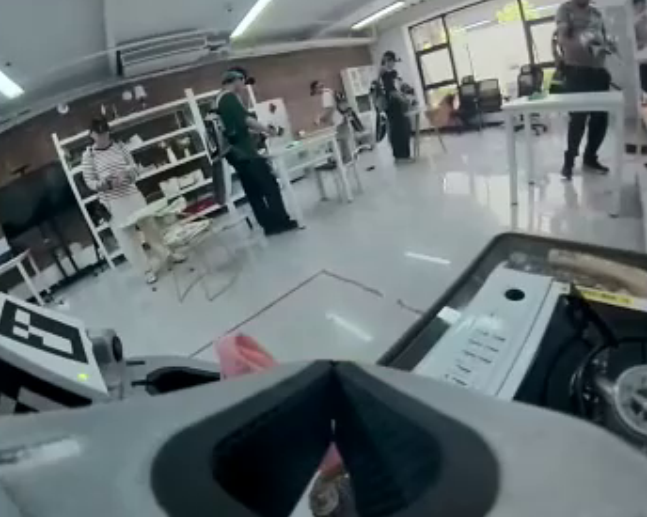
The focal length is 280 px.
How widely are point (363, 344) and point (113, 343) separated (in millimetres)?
1248

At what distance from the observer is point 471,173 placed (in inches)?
109.85

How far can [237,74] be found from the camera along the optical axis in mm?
2357

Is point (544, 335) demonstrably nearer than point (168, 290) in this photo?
Yes

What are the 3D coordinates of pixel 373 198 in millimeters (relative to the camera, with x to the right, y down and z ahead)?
(539, -646, 2967)

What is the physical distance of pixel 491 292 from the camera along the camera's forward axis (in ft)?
1.004

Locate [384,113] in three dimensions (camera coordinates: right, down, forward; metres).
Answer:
(0.889, -2.105, 3.722)

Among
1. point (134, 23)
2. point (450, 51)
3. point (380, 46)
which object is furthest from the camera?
point (380, 46)

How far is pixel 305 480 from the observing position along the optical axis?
0.308 feet

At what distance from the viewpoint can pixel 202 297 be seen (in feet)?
6.964

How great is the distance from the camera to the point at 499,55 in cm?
363.8

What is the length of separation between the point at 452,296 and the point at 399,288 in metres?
1.172

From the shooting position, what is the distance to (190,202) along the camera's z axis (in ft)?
12.889

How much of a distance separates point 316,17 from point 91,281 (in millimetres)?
5355

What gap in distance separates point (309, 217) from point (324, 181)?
773mm

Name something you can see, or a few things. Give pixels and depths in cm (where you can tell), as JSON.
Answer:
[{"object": "stove", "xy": [617, 373]}, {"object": "cloth", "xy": [245, 354], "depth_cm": 20.3}]

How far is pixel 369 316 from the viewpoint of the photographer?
1.475m

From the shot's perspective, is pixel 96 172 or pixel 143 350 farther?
pixel 96 172
